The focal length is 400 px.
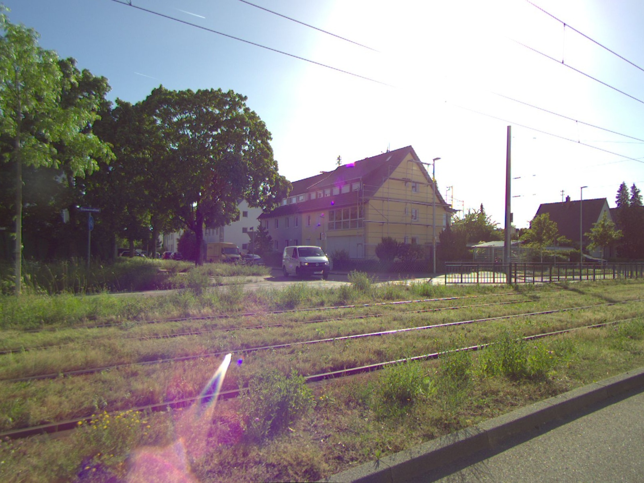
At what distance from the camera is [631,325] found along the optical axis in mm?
7251

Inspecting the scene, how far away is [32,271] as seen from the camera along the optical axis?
14053 mm

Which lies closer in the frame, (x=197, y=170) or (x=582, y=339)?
(x=582, y=339)

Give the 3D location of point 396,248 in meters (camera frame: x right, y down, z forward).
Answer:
(5.73, 0.54, 31.06)

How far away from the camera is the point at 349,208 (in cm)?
4021

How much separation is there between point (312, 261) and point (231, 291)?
12379mm

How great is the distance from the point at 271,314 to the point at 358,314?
1903mm

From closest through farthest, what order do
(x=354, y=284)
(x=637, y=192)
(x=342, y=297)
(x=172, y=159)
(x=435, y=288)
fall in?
(x=342, y=297) → (x=354, y=284) → (x=435, y=288) → (x=172, y=159) → (x=637, y=192)

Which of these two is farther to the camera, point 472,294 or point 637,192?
point 637,192

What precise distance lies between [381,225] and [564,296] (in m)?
26.1

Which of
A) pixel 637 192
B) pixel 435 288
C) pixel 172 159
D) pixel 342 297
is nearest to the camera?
pixel 342 297

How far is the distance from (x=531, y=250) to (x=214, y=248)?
114 feet

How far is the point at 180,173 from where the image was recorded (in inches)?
879

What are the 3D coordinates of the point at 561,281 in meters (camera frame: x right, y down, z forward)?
(10.80, 1.72, 18.45)

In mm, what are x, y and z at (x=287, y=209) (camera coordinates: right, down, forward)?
(-4218, -3847, 48835)

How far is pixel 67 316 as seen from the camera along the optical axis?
758 cm

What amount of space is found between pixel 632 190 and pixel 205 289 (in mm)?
67772

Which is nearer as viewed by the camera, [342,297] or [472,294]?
[342,297]

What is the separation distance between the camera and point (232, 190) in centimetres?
2356

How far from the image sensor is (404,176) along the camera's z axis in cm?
3882

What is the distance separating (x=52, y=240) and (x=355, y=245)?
25.2 meters

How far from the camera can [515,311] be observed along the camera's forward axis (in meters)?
9.19

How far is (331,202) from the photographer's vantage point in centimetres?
4078
